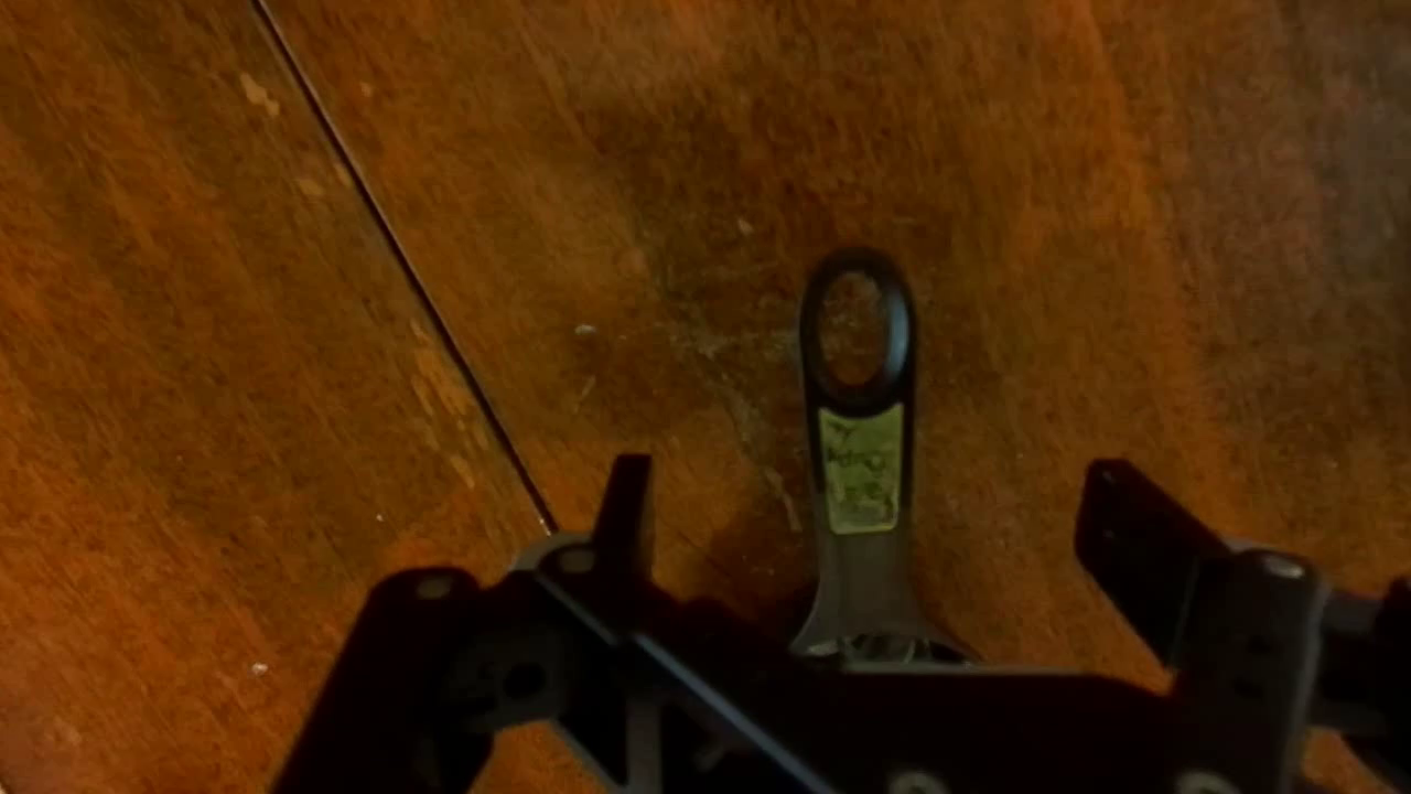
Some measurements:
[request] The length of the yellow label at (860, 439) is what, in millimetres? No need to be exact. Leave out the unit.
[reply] 24
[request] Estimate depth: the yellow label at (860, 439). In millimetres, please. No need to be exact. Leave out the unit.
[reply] 161
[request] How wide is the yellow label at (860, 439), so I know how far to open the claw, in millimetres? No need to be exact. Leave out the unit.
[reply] 15
